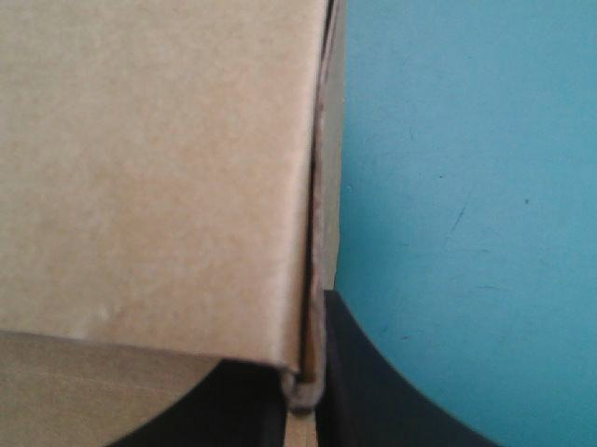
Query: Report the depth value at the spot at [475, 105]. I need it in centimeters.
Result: About 27.0 cm from the camera.
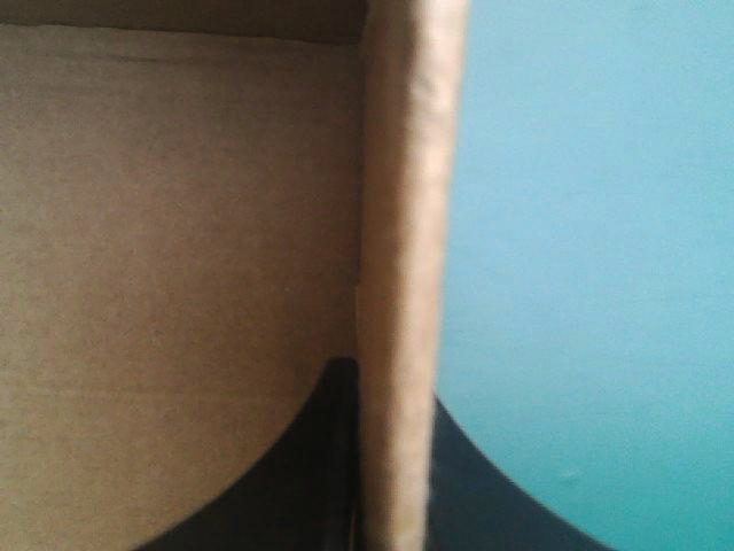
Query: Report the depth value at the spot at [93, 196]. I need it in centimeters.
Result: About 15.1 cm from the camera.
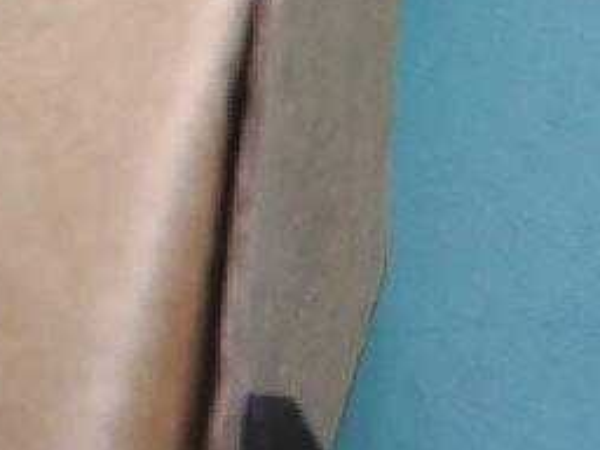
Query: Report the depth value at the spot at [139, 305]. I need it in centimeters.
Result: About 8.1 cm from the camera.
